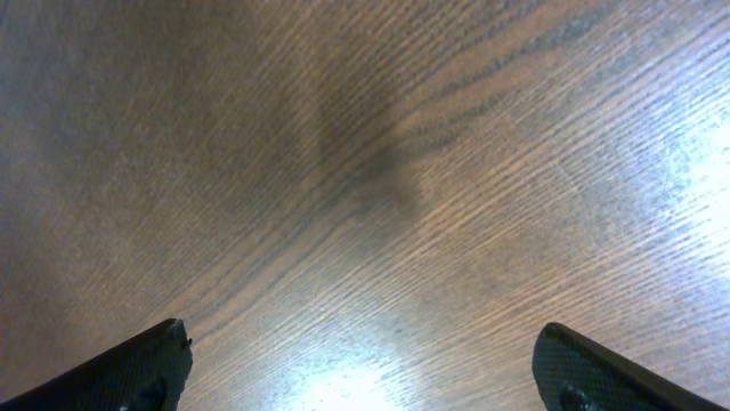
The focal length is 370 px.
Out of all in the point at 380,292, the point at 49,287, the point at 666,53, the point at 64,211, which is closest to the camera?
the point at 666,53

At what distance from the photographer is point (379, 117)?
139 millimetres

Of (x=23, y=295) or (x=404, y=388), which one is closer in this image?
(x=404, y=388)

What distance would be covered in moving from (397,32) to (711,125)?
102mm

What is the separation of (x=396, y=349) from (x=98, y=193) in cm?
17.3

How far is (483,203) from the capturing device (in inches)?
5.55

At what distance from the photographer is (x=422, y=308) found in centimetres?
16.6

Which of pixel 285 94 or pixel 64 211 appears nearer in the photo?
pixel 285 94

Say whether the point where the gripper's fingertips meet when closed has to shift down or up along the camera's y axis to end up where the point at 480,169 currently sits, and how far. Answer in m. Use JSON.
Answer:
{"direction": "up", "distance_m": 0.048}

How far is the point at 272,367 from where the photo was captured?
207 mm

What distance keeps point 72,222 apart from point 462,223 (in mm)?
211

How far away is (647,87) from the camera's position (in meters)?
0.114

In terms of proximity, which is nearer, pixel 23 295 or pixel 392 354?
pixel 392 354

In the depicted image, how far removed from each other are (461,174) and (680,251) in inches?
3.17

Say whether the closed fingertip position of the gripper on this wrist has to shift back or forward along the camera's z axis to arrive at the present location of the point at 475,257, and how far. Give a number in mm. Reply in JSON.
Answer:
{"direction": "forward", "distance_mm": 55}

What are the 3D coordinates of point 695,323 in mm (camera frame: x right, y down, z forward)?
(124, 45, 137)

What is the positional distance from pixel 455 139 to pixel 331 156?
0.161ft

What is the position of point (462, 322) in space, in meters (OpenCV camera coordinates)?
(0.045, 0.052, 0.163)

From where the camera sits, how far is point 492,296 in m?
0.155

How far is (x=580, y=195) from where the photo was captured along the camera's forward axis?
0.131 metres

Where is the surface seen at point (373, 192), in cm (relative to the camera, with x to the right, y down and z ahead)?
(0.5, -0.5, 15.1)

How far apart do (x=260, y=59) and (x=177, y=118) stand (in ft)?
0.163

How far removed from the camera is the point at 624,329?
0.145m

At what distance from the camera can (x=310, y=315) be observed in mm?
185

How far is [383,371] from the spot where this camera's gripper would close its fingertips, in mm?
104

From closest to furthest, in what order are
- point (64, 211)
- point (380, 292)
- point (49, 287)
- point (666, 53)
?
1. point (666, 53)
2. point (380, 292)
3. point (64, 211)
4. point (49, 287)

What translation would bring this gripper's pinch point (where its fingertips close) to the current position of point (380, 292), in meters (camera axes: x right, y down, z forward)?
(0.009, 0.005, 0.074)
